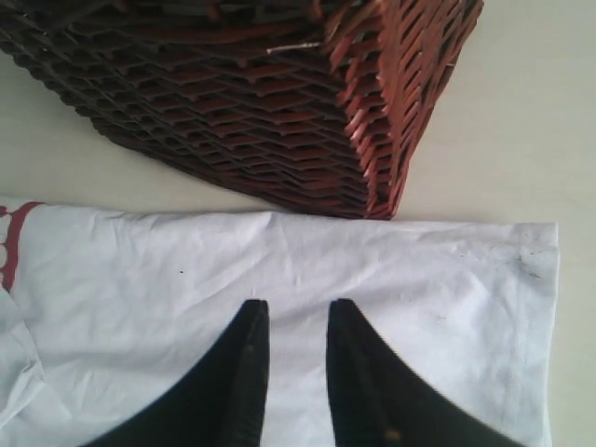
The depth of the spot at [271, 202] is 37 centimetres.
The range from the camera to the spot at [497, 344] is 28 centimetres.
The z-distance from the camera to the spot at [250, 97] is 21 centimetres.
The vector from the spot at [497, 344] to the spot at [231, 348] has a length of 24 centimetres.
The picture puts the spot at [505, 256] at a depth of 29 centimetres.
